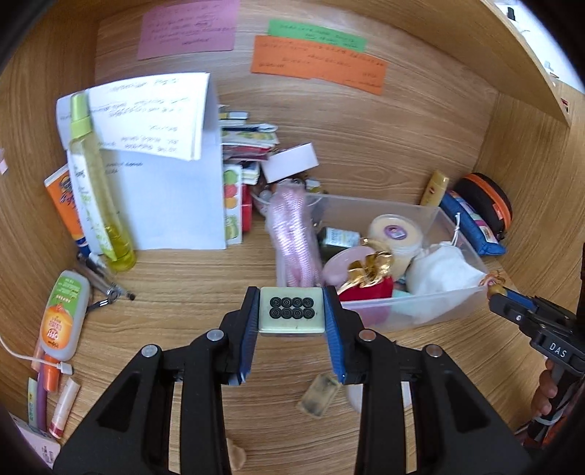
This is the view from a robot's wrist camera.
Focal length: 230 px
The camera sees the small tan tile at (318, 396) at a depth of 6.0in.
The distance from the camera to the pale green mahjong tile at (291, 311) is 4.2in.
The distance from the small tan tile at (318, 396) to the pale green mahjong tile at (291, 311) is 4.3in.
